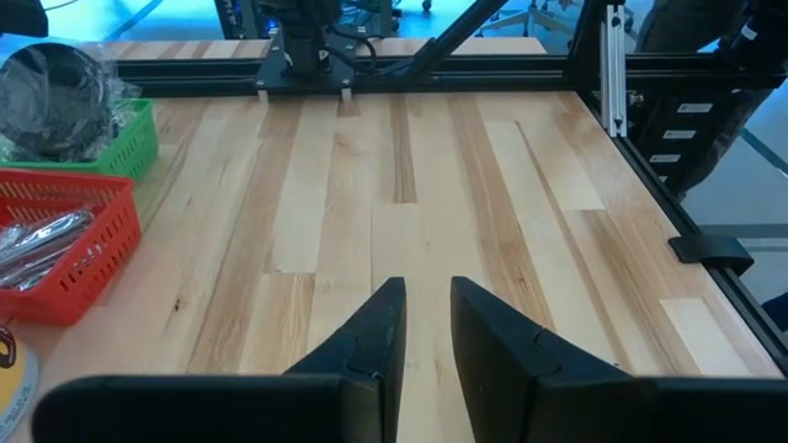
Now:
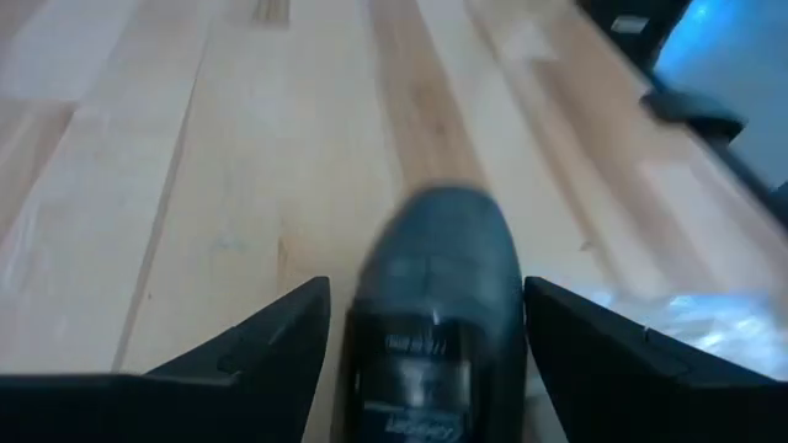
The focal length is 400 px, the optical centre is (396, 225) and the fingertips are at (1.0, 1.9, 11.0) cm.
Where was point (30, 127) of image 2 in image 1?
[297, 292]
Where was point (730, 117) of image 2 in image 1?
[739, 255]
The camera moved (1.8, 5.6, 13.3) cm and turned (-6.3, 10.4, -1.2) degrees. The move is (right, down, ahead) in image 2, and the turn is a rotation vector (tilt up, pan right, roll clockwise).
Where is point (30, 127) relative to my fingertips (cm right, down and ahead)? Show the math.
In image 1: (297, 292)
Lens distortion: small
Corrected for the turn = (297, 292) rotated by (6.3, -10.4, 1.2) degrees = (216, 247)
Shift in x = 216 - 30 = 186 px
Pixels from centre = 216 - 396 = -180 px
Depth = (focal length × move right - pixels from centre × move ahead) / shift = (400 × 1.8 - (-180) × 13.3) / 186 = (720 - (-2394)) / 186 = 3114 / 186 = 16.7 cm
Right of the camera ≈ -15.5 cm
Down from the camera ≈ -4.2 cm
Offset = (right, down, depth) - fingertips = (-15.5, -4.2, 16.7) - (1.0, 1.9, 11.0) = (-16.5, -6.1, 5.7) cm
Between the fingers? no
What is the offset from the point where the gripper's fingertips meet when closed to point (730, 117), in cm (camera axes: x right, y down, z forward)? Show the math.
In image 1: (739, 255)
Lens distortion: small
Corrected for the turn = (739, 255) rotated by (6.3, -10.4, 1.2) degrees = (628, 215)
Shift in x = 628 - 730 = -102 px
Pixels from centre = 628 - 396 = 232 px
Depth = (focal length × move right - pixels from centre × move ahead) / shift = (400 × 1.8 - 232 × 13.3) / (-102) = (720 - 3085.6) / (-102) = -2365.6 / (-102) = 23.2 cm
Right of the camera ≈ 19.6 cm
Down from the camera ≈ -6.4 cm
Offset = (right, down, depth) - fingertips = (19.6, -6.4, 23.2) - (1.0, 1.9, 11.0) = (18.6, -8.3, 12.2) cm
Between the fingers? no
